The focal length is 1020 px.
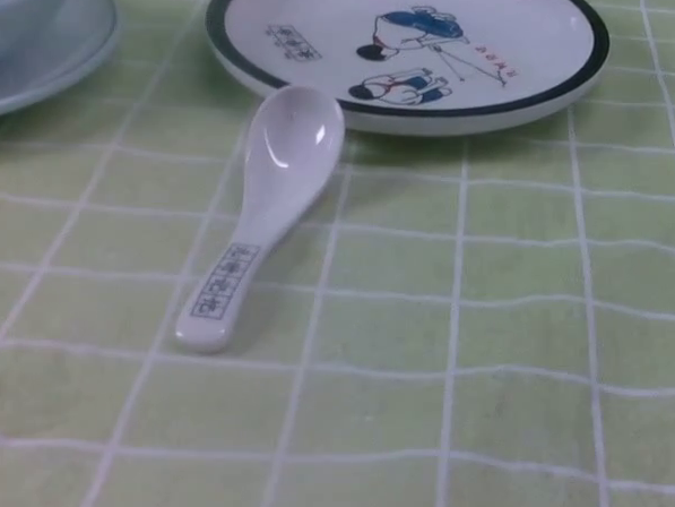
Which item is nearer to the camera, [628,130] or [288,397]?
[288,397]

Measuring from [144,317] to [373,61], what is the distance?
197mm

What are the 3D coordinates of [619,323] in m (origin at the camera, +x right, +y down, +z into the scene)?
(0.097, 0.024, 0.347)

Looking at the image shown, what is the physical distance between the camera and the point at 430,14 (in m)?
0.536

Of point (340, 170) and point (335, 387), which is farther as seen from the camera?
point (340, 170)

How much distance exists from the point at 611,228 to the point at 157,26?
10.38 inches

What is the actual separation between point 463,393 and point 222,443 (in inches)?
2.91

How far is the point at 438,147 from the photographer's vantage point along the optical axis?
1.455 feet

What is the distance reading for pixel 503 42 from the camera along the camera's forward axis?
51.1 cm

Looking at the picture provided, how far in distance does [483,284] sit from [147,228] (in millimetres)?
126

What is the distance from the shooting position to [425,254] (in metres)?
0.380

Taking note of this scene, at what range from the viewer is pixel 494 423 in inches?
12.13

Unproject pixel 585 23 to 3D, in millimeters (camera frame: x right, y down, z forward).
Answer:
(123, -115, 503)

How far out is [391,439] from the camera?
0.997 ft

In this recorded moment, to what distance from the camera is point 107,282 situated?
36.8 cm

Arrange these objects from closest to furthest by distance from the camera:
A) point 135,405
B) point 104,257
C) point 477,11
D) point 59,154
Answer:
point 135,405 → point 104,257 → point 59,154 → point 477,11

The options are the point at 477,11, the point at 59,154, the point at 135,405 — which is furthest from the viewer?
the point at 477,11

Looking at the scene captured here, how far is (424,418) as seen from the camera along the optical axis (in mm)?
311

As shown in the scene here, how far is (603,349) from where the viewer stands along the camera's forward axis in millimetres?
336

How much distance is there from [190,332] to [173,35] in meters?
0.236

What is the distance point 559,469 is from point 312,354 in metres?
0.089

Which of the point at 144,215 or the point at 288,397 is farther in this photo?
the point at 144,215

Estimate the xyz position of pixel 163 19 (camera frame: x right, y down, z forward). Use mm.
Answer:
(-87, -119, 547)
